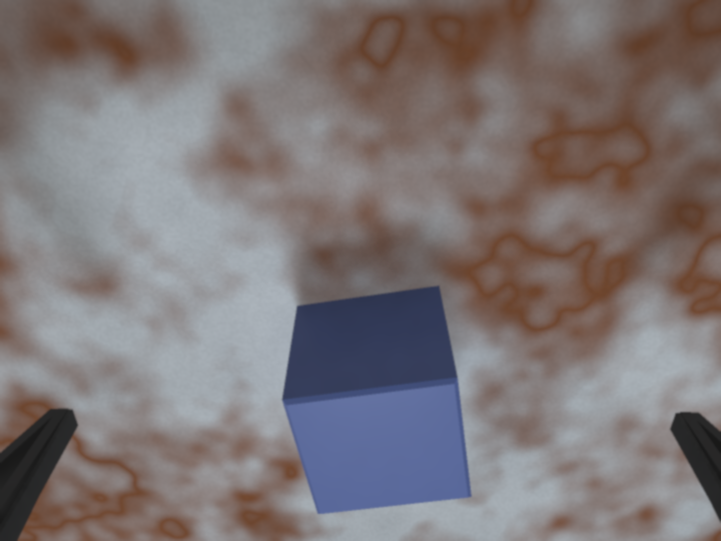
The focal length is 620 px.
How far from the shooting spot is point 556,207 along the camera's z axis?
0.12 metres

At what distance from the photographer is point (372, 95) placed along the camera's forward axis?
11.1cm

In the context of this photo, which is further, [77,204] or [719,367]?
[719,367]

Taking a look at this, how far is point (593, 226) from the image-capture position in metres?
0.12

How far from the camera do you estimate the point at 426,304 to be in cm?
12.5

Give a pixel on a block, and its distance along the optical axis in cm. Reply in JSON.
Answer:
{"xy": [377, 402], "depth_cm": 10.7}

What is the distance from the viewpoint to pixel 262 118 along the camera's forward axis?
0.370 ft

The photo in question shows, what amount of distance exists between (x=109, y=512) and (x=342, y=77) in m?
0.13

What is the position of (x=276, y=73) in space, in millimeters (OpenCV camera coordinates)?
(-15, -35, 109)

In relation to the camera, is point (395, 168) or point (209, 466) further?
point (209, 466)

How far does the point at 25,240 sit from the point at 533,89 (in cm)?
10.4

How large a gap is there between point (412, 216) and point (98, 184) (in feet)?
0.20

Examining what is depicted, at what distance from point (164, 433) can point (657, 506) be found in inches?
5.18

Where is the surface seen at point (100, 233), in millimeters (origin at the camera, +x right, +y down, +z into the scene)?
(-53, -7, 125)

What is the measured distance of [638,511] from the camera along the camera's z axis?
0.17 meters

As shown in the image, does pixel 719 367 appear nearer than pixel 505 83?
No

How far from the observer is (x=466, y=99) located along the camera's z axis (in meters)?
0.11

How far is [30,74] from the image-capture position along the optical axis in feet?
0.36
